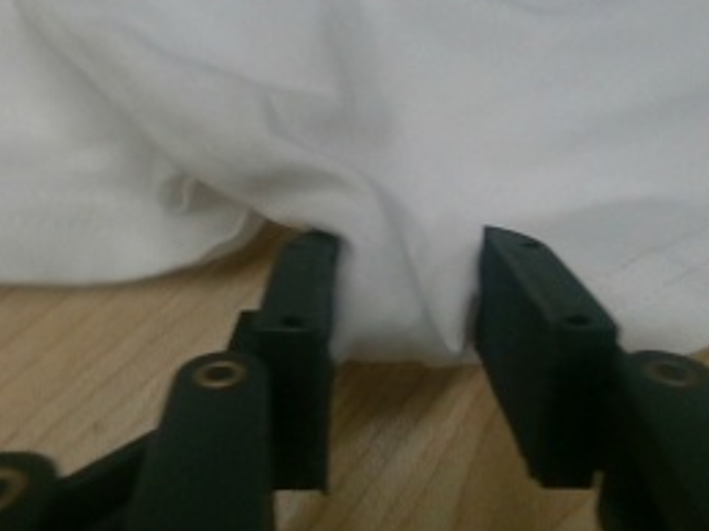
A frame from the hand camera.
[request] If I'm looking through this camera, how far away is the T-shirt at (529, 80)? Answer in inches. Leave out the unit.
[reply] 5
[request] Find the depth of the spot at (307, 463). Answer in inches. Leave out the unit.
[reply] 3
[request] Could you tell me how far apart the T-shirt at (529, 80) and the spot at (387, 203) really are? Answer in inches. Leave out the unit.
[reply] 2
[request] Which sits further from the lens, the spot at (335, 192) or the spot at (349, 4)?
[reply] spot at (349, 4)
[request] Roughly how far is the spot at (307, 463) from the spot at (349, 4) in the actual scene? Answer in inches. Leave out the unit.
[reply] 4
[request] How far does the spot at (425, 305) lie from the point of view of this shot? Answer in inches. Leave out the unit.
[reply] 4
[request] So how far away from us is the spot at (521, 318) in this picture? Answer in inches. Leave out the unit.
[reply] 3
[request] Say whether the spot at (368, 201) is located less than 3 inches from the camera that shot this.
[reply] No.
